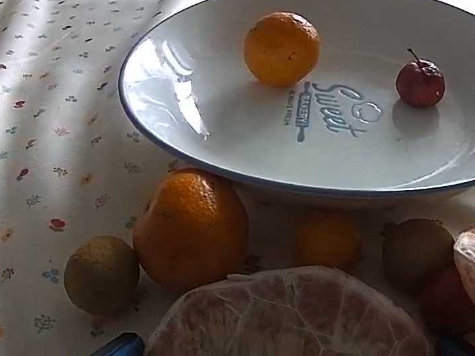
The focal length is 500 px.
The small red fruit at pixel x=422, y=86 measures 2.5 cm across.
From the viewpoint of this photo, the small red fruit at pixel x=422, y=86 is 23.8 cm away.
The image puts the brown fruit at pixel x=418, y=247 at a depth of 16.3 cm.
